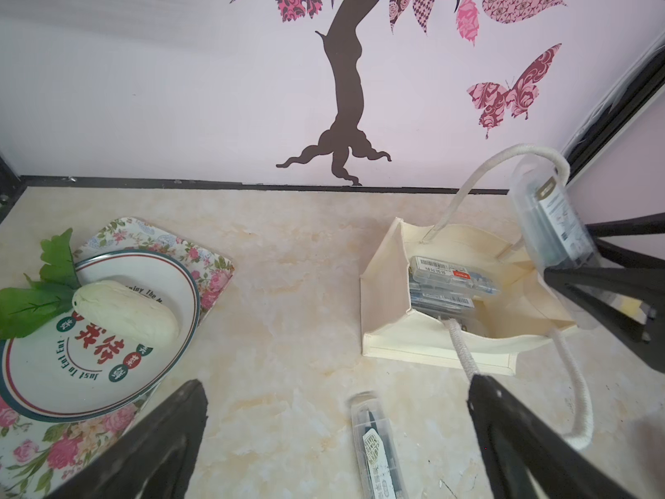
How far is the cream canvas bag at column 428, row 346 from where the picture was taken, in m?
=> Approximately 0.374 meters
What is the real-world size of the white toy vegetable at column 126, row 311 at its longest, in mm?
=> Approximately 126 millimeters
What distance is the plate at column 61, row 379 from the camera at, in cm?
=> Approximately 30.5 centimeters
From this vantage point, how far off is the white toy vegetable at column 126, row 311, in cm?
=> Approximately 31.7 centimeters
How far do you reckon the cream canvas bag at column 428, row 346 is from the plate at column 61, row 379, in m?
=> Approximately 0.431 meters
